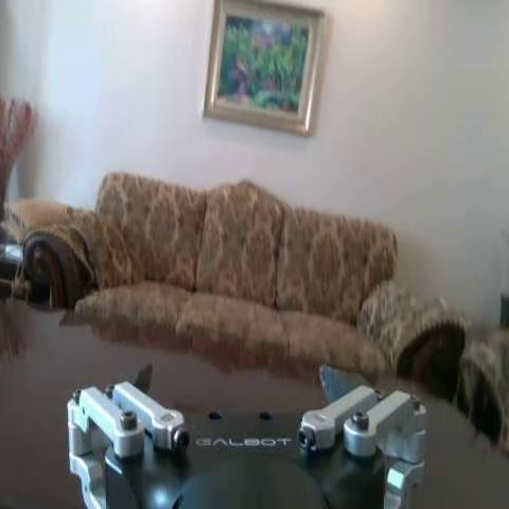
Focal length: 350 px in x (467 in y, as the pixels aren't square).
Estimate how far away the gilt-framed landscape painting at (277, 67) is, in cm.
254.0
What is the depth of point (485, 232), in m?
2.493
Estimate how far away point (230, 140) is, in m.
2.588
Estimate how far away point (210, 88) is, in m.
2.553
